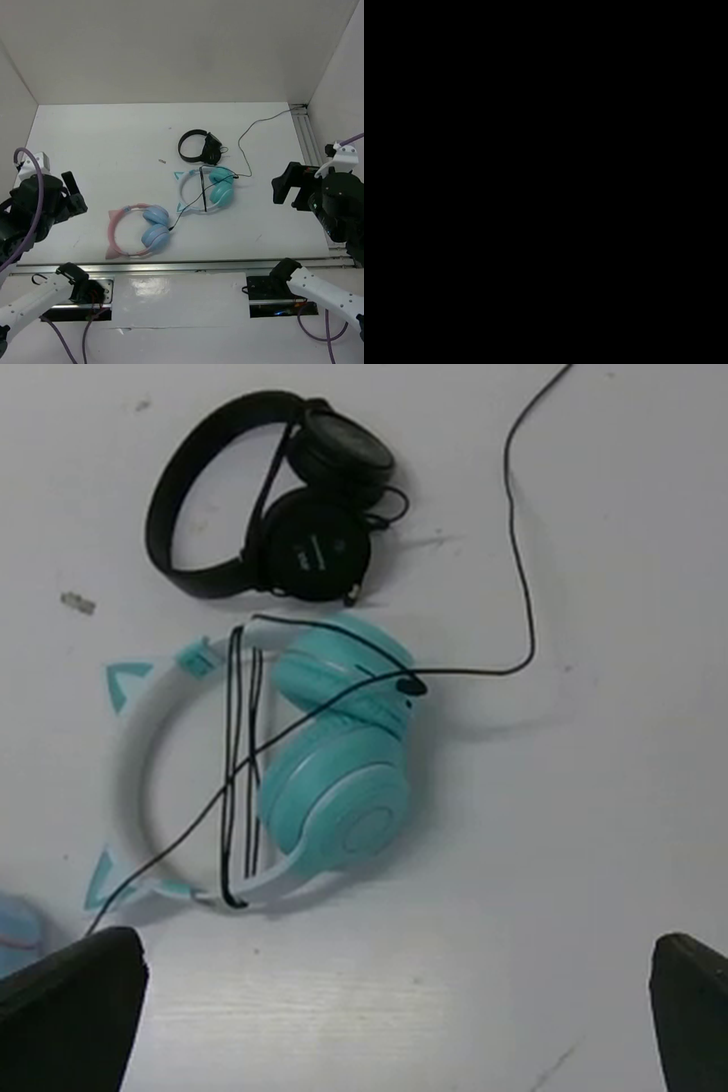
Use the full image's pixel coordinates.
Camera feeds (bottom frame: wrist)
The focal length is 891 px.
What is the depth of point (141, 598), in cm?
60.9
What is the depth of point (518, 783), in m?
0.52
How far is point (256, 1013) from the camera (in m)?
0.51
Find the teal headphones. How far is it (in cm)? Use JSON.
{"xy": [329, 785], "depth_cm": 46.1}
